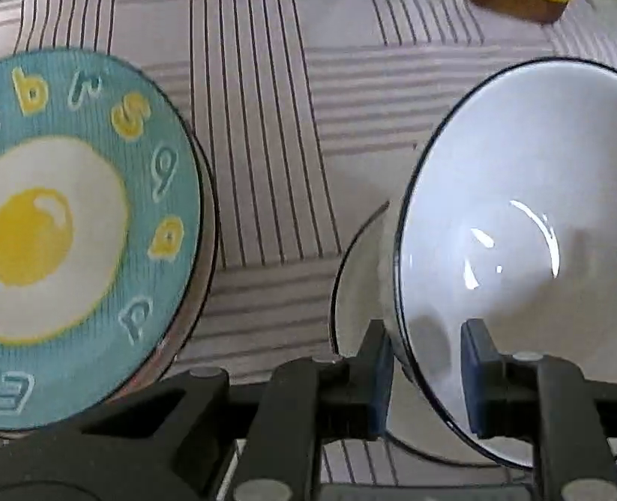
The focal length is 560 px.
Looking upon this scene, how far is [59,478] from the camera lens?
0.068 m

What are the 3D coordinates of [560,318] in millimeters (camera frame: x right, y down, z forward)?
(79, 23, 165)

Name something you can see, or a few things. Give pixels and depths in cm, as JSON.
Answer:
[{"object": "white bowl", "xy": [552, 219], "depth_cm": 16.4}, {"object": "egg plate", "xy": [35, 234], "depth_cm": 26.5}]

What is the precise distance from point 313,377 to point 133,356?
0.526ft

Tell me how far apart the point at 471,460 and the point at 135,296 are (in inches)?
6.75

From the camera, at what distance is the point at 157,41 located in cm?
34.0

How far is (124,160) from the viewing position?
0.278 m

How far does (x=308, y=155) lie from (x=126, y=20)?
16.6cm

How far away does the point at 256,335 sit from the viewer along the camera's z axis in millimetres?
269

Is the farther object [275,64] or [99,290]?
[275,64]

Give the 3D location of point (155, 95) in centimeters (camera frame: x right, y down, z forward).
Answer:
(-7.8, -7.5, 26.6)

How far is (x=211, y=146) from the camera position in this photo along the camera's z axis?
1.018ft

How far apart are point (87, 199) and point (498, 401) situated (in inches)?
9.40

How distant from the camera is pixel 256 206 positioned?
296 mm

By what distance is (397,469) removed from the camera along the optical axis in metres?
0.244

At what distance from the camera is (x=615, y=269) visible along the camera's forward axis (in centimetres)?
16.2

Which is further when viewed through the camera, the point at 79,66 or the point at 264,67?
the point at 264,67
